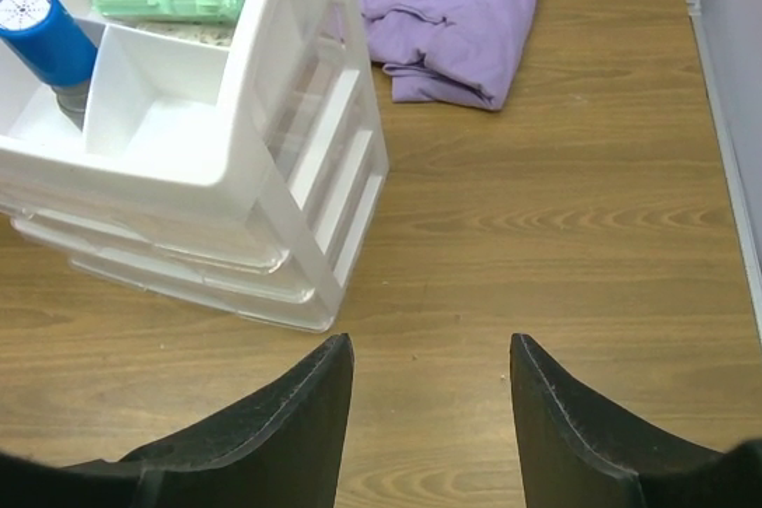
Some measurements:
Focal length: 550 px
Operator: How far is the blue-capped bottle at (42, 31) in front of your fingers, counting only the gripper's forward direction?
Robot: 13.6 cm
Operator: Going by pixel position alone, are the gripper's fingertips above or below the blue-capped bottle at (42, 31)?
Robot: Below
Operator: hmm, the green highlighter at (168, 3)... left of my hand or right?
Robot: Left
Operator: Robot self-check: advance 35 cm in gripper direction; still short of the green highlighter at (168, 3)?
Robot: Nope
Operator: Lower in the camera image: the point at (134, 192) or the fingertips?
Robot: The fingertips
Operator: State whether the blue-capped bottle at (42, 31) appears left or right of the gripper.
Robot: Left
